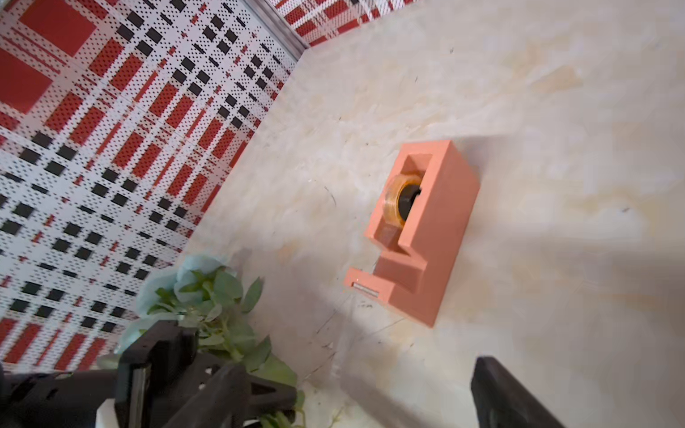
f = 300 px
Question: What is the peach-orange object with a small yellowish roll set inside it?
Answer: A tape dispenser

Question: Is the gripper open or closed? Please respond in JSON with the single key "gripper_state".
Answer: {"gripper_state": "open"}

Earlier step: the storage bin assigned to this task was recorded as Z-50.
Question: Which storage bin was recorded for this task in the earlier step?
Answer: Bin Z-50

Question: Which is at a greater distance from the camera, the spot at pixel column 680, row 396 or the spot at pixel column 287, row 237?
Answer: the spot at pixel column 287, row 237

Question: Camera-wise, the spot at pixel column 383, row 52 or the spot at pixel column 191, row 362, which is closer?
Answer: the spot at pixel column 191, row 362

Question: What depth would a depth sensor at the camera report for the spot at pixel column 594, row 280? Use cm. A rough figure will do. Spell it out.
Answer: sixteen centimetres

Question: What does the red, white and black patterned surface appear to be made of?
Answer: It appears to be made of a woven, mesh-like material.

